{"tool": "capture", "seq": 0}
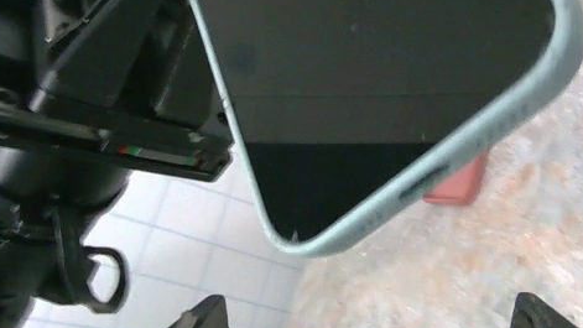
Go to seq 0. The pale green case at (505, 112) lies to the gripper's right.
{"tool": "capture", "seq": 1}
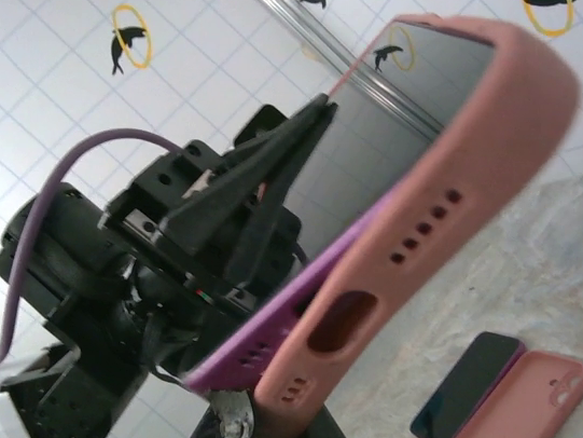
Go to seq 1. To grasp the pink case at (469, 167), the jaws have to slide right.
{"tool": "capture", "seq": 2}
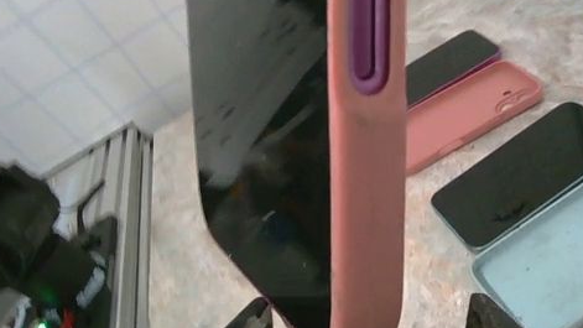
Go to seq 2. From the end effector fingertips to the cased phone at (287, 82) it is 0.052 m.
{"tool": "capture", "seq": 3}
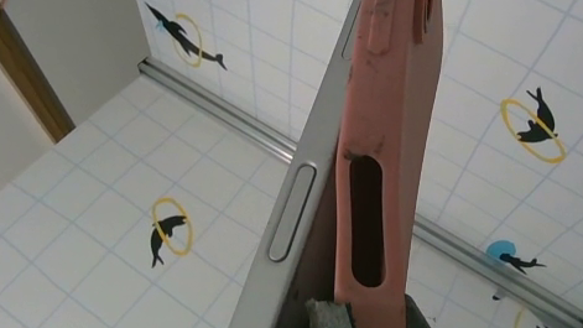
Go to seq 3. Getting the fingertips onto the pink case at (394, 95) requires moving 0.004 m right, 0.042 m up and 0.012 m forward.
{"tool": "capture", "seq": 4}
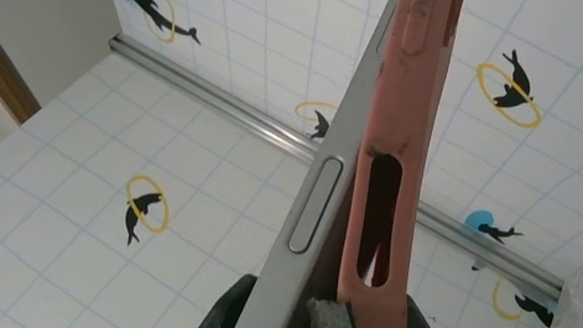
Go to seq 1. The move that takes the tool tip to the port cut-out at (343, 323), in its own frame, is 0.011 m right, 0.034 m up and 0.018 m back.
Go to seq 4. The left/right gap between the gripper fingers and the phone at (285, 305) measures 0.015 m left.
